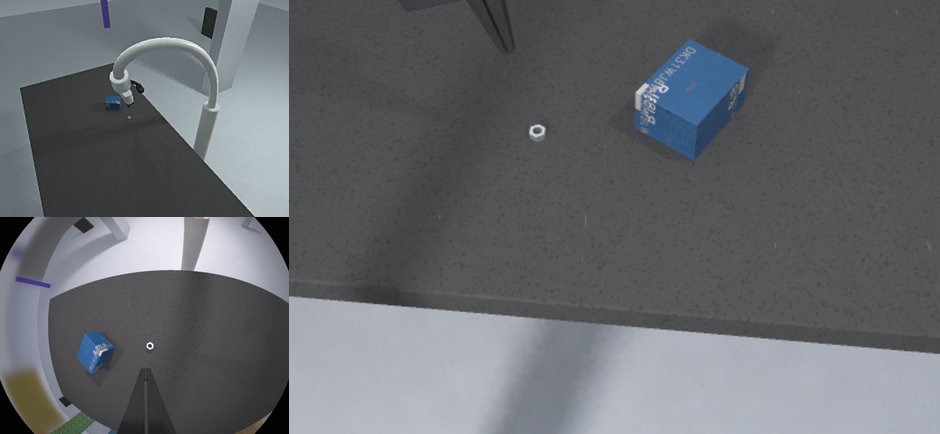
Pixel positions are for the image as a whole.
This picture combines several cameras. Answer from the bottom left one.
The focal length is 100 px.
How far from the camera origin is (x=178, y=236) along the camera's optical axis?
2.313 feet

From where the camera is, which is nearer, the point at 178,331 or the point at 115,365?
the point at 178,331

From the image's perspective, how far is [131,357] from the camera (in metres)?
0.201

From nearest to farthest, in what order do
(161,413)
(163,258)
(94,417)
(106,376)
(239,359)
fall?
(161,413)
(239,359)
(106,376)
(94,417)
(163,258)

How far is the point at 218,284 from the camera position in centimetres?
14.6

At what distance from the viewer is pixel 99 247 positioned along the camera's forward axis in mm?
1002

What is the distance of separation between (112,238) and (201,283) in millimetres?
1517

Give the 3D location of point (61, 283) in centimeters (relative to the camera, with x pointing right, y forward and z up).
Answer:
(-166.7, 128.6, 84.0)

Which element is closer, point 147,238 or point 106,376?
point 106,376

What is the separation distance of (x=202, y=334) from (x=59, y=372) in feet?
2.129

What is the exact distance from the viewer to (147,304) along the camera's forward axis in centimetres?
18.9

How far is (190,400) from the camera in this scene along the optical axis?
16.3 cm

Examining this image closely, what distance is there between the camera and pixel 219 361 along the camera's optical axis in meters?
0.149

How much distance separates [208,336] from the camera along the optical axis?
0.157 metres

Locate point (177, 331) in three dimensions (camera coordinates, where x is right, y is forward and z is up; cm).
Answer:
(6.3, 17.4, -1.2)

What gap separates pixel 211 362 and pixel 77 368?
0.408m

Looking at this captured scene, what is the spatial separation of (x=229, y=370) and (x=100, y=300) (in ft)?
1.171
